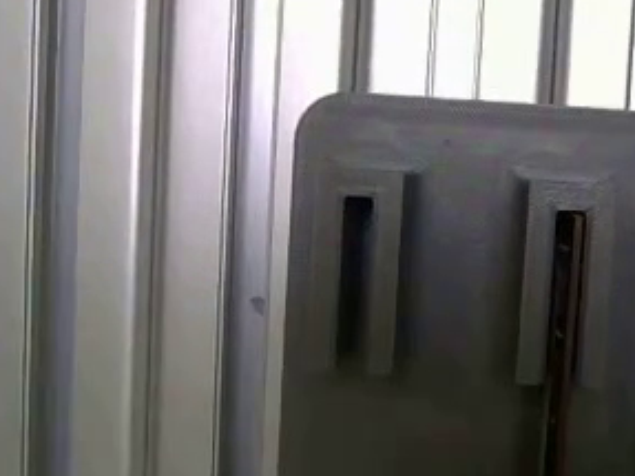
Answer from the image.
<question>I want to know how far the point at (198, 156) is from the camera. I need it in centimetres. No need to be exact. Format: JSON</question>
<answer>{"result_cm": 18}</answer>
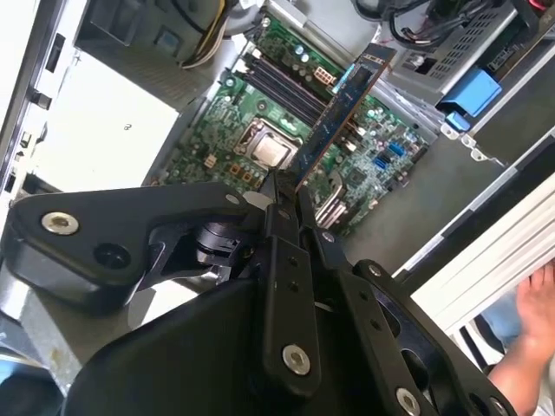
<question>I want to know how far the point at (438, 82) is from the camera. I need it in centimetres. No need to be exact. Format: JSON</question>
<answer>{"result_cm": 27}</answer>
